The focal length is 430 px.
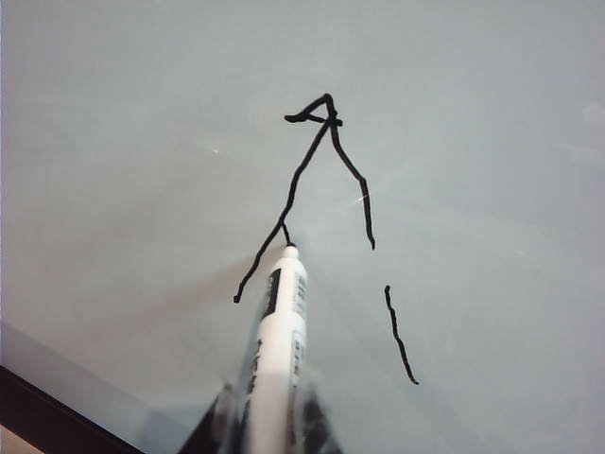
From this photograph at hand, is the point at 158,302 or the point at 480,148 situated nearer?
the point at 480,148

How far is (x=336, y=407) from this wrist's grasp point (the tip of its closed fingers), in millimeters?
144

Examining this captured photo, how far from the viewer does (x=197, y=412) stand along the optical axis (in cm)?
28.4

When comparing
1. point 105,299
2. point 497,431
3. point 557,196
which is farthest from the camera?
point 105,299

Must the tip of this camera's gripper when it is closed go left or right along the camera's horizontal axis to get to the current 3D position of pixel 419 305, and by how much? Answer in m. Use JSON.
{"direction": "right", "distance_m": 0.054}

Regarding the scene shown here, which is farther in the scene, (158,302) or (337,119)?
(158,302)

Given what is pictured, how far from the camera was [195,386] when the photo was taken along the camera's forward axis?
271 millimetres

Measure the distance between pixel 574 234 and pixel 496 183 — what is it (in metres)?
0.03

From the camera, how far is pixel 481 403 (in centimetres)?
18.6

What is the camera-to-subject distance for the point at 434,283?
0.551 ft

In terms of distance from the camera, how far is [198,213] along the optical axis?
20.2 cm

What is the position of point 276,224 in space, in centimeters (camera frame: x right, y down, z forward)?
(-1.4, 0.0, 18.7)

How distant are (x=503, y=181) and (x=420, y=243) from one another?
37 millimetres

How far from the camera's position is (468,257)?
15.8 cm

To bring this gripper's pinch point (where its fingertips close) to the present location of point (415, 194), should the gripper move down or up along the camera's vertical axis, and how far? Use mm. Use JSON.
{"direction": "up", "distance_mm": 48}

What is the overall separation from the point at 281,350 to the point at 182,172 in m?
0.11

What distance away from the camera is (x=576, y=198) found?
137mm

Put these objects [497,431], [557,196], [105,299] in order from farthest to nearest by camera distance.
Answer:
[105,299] > [497,431] > [557,196]

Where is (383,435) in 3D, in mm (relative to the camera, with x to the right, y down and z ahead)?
(38, 107, 220)

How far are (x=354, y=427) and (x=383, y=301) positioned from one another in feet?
0.28

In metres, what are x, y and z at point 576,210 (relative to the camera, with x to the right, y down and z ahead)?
(0.086, -0.005, 0.138)

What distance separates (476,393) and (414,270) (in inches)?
2.50

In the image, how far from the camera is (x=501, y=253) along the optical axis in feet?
0.50

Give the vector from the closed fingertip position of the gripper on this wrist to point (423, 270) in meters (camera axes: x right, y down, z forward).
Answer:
(0.054, -0.020, 0.072)

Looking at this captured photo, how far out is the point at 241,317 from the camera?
22.3 centimetres
